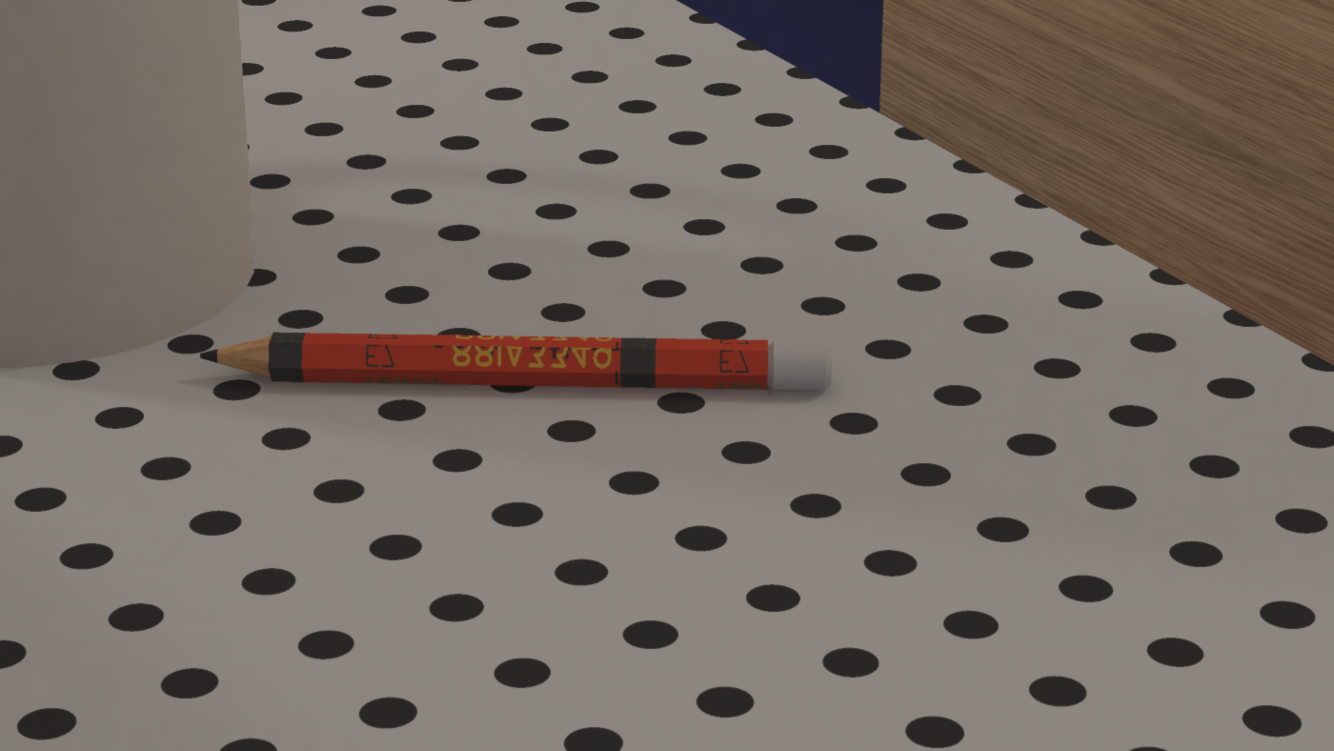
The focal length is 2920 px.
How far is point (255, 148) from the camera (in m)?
0.609
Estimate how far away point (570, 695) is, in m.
0.418
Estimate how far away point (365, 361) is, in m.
0.504
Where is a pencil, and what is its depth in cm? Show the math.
Position in the image: (533, 360)
Opposite edges: (200, 355), (831, 365)
Span in the image = sqrt((831 - 200)**2 + (365 - 355)**2) = 631 px
True span ~ 10.9 cm
Distance = focal length * true span / span in the image = 2920 * 10.9 / 631 = 50.4 cm
